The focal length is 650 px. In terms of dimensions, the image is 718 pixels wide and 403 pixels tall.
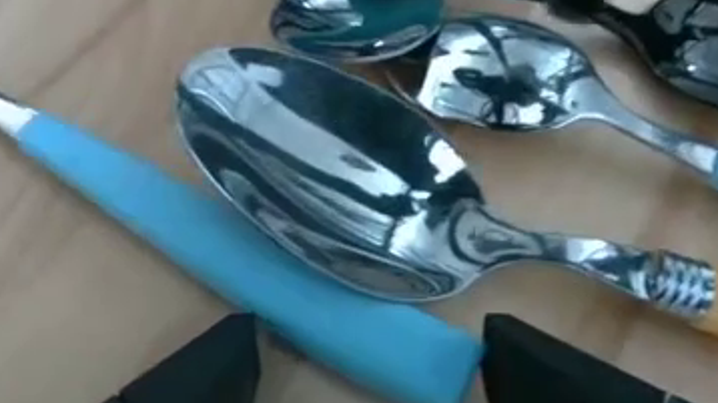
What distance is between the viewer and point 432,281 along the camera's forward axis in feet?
0.337

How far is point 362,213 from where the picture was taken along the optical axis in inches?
3.96

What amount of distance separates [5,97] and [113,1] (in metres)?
0.031

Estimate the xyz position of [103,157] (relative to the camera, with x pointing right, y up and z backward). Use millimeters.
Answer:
(-45, 8, -112)

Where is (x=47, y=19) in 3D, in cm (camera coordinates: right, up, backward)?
(-6.3, 3.7, -12.7)

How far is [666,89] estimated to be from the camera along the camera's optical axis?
0.137 meters

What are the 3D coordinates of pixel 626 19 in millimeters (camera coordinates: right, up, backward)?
(52, 36, -133)

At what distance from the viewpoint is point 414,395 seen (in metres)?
0.104

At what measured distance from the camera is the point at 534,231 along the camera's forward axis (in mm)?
123

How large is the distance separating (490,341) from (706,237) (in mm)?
53

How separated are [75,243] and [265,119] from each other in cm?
4.2

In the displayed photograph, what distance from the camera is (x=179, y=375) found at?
78 millimetres

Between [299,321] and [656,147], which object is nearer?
[299,321]

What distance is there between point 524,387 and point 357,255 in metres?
0.030

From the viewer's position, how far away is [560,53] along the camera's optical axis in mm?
130

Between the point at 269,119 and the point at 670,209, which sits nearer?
the point at 269,119

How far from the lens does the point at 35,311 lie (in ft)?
0.352

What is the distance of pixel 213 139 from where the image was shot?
0.101 m

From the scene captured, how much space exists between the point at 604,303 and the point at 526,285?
0.047 ft

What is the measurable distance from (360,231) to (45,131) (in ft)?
0.197
